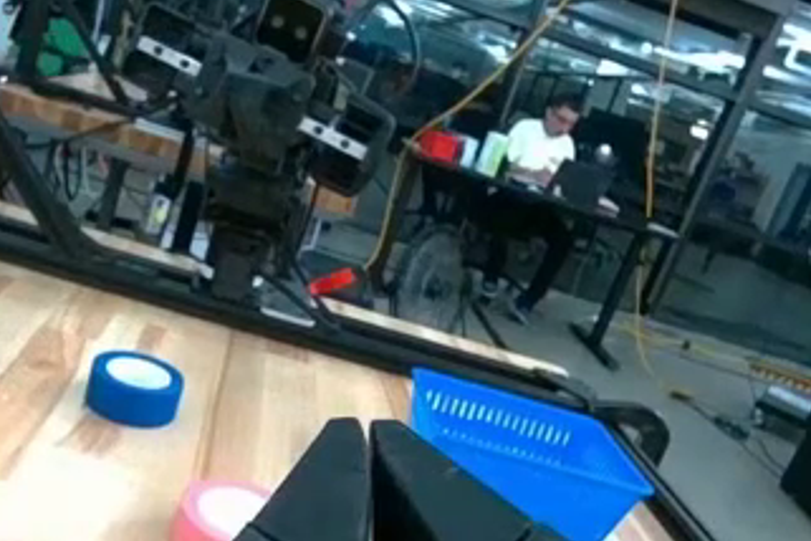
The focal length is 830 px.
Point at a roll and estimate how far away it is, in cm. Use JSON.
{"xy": [135, 388], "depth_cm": 51.3}
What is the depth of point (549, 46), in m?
3.855
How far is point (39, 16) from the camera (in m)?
1.871
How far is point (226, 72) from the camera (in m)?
0.533
